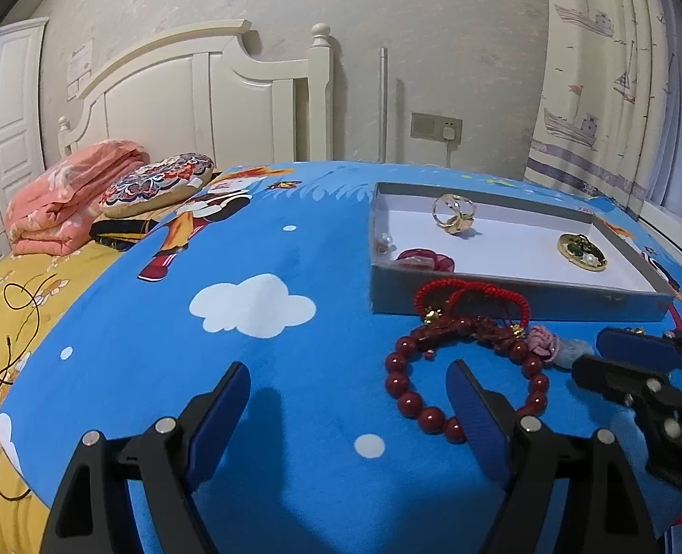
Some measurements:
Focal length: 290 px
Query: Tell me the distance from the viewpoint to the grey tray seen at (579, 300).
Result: 14.7 centimeters.
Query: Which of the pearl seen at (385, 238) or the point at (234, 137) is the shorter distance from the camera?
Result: The pearl seen at (385, 238).
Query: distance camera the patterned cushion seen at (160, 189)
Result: 61.5 centimeters.
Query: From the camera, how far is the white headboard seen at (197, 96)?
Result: 84.4 centimeters.
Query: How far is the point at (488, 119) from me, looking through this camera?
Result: 81.2 centimeters.
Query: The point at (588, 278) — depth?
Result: 20.2 centimeters.
